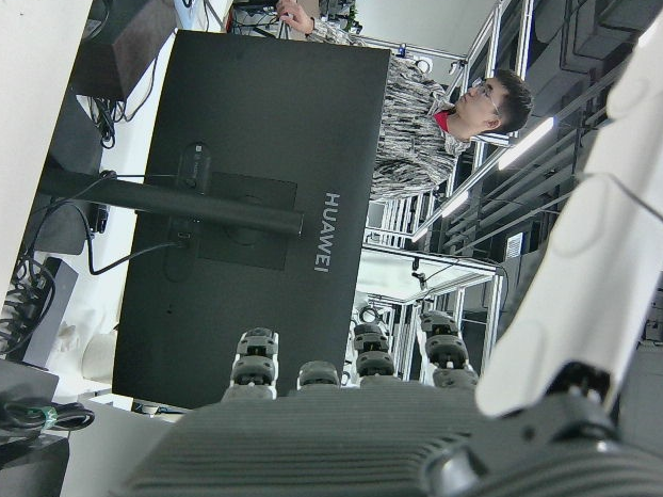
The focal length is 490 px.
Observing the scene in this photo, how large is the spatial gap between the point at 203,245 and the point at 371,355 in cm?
49.1

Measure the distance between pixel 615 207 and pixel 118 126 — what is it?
2.756 ft

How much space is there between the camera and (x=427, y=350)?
0.717ft

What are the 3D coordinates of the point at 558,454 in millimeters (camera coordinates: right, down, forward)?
(37, 34, 81)

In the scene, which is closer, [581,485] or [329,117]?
[581,485]

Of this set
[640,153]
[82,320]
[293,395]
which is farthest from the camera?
[82,320]

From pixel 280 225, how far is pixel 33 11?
31.7cm

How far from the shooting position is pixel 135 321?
68.1 centimetres

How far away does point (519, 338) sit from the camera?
9.9 centimetres

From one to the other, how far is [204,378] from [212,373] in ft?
0.04

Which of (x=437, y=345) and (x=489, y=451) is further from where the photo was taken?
(x=437, y=345)

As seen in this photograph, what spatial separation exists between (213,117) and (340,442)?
65.2 cm

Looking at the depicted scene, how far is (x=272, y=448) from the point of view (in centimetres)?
10.0

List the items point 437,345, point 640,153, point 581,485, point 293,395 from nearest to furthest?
point 581,485, point 640,153, point 293,395, point 437,345

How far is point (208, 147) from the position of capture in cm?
68.8

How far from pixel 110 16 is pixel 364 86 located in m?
0.34

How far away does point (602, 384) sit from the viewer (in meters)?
0.09

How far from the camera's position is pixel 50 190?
58.2 centimetres

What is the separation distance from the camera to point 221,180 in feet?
2.23

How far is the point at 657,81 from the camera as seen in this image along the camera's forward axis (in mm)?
117

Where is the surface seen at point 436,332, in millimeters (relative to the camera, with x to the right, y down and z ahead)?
(48, 38, 224)

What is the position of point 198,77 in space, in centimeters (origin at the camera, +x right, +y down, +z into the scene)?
(-18.7, -24.2, 70.1)

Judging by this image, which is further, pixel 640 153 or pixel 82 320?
pixel 82 320
